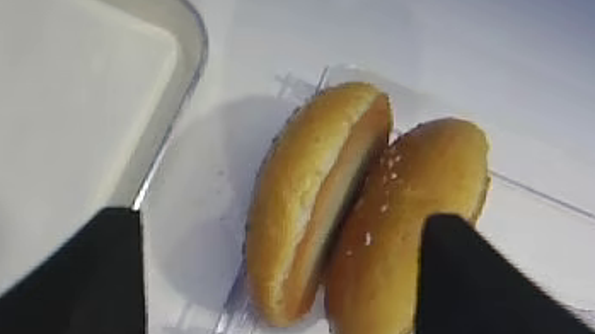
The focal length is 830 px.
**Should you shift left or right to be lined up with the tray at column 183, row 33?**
Left.

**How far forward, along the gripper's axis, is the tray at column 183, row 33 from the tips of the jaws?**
261 mm.

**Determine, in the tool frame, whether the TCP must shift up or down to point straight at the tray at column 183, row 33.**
Down.

